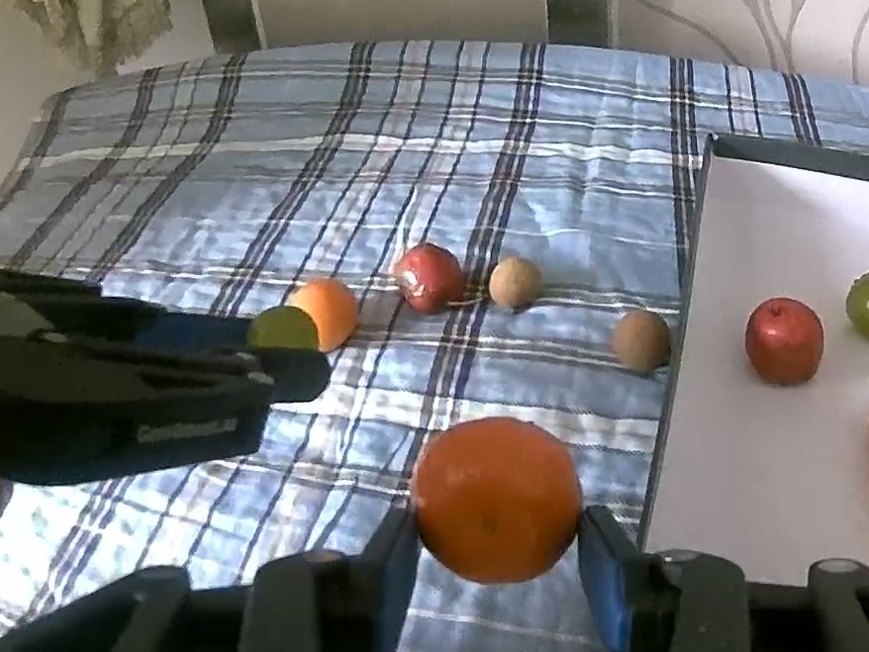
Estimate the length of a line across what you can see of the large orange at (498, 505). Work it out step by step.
Actual size ≈ 3.3 cm
Edges: (478, 420), (516, 582)
Size in pixels = √((516 - 478)² + (582 - 420)²) = 166 px
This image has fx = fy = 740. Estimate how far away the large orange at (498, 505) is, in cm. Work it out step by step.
Distance from the camera = focal length · actual size / size in pixels = 740 · 3.3 / 166 = 14.7 cm
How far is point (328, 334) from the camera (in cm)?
32.0
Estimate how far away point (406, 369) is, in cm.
31.9
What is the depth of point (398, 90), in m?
0.505
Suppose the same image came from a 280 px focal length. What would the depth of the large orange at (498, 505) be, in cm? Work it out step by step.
Distance from the camera = focal length · actual size / size in pixels = 280 · 3.3 / 166 = 5.6 cm
